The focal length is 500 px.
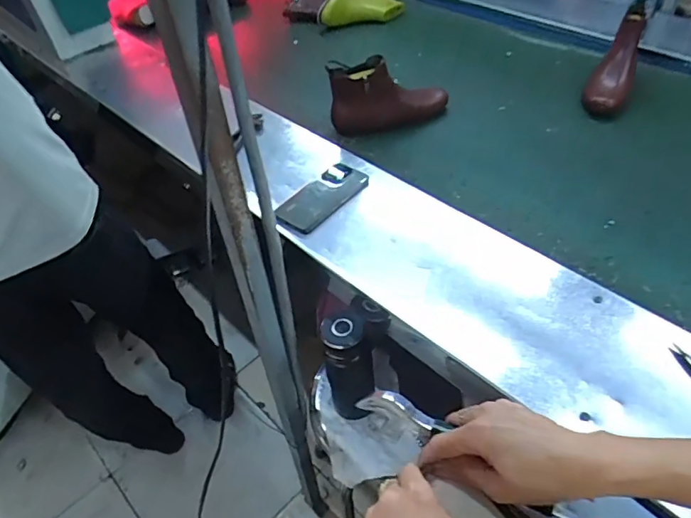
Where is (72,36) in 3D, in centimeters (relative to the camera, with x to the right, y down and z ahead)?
(-69.5, -56.6, 126.6)

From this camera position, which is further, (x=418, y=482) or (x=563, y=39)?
(x=563, y=39)

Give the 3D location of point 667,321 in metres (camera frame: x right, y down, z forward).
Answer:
(0.424, 0.082, 0.654)

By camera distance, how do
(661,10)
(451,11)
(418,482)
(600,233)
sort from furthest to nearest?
(451,11)
(661,10)
(600,233)
(418,482)

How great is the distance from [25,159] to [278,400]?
0.545m

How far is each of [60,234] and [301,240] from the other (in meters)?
0.367

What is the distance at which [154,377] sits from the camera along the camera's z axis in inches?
60.53

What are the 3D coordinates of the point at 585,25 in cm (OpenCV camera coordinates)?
(59.4, -57.8, 123.0)

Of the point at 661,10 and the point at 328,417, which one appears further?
the point at 661,10

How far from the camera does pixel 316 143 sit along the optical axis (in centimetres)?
96.0

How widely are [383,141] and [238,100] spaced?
593 mm

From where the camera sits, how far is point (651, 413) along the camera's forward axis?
566mm

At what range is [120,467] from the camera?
1322 mm

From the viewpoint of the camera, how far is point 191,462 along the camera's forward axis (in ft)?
4.438

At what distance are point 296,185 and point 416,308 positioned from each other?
347mm

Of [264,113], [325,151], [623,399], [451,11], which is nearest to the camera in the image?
[623,399]

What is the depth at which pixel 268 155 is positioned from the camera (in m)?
0.956

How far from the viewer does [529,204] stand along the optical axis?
2.889ft

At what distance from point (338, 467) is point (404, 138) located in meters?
0.652

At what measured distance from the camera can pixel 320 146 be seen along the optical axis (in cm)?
95.2

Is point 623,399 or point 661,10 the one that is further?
point 661,10

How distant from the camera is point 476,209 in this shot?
852 mm

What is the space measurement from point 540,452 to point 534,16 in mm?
1223
